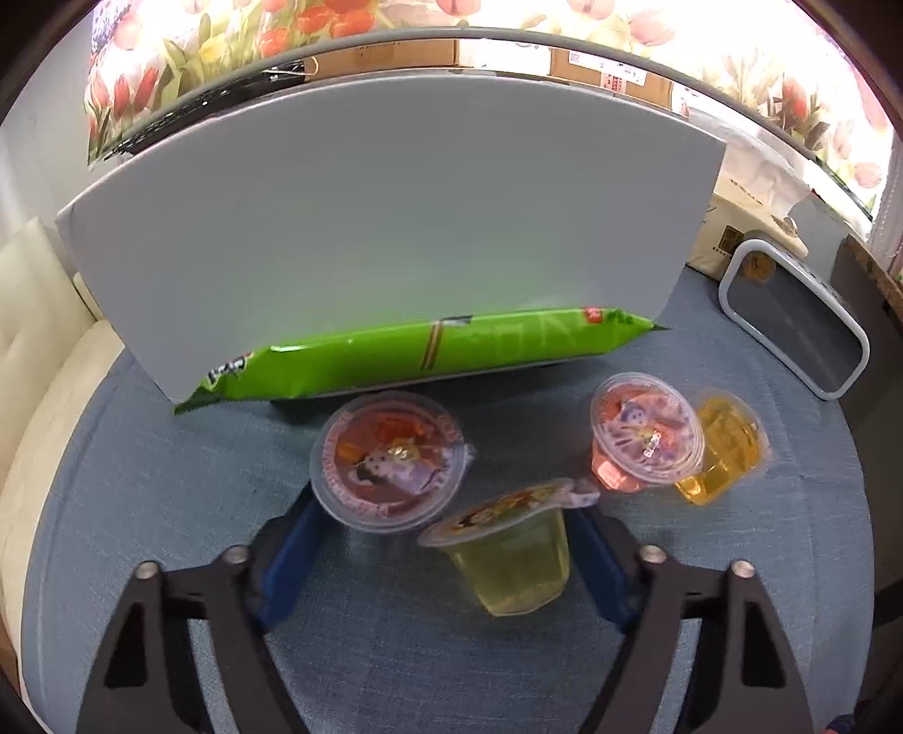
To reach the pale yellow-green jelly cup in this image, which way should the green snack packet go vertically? down
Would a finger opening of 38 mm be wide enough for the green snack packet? yep
